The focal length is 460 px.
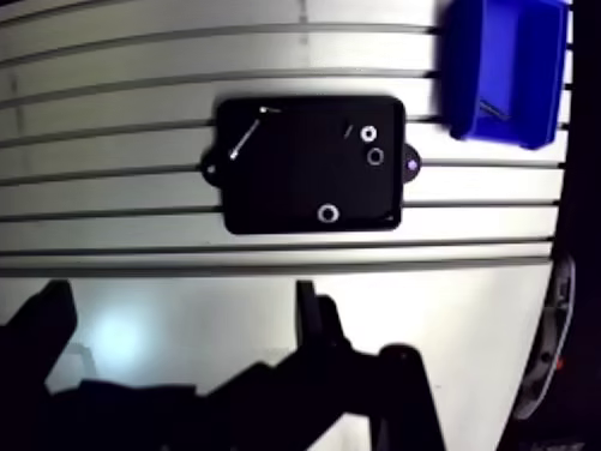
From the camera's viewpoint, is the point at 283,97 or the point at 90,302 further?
the point at 90,302

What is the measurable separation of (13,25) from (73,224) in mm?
262

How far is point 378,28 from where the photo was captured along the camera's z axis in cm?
46.1

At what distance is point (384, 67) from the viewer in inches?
18.56

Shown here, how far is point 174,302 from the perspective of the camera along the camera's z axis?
552 millimetres

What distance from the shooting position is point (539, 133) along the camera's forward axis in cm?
44.7

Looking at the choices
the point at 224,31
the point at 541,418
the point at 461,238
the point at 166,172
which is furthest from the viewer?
the point at 541,418

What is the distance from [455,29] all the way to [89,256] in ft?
1.682

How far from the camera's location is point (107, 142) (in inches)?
19.22

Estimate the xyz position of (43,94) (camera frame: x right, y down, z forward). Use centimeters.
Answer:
(-29.9, -15.8, 46.5)

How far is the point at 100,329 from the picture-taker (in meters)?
0.564

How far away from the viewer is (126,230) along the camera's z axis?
20.73 inches

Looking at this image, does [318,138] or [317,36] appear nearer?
[317,36]

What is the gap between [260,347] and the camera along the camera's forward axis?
58.2cm

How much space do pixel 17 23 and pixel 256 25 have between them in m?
0.289

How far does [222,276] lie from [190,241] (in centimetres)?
5.7

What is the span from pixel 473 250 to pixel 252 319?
29.1 cm

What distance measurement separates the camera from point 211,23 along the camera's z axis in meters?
0.447

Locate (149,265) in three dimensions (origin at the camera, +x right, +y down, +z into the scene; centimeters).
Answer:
(-18.6, 4.9, 54.4)

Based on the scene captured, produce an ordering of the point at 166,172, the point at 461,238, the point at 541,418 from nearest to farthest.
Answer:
the point at 166,172, the point at 461,238, the point at 541,418

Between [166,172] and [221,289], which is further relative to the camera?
[221,289]

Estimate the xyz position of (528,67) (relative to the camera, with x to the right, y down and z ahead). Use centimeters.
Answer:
(26.4, -18.0, 45.9)

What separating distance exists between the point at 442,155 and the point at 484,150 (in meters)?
0.055
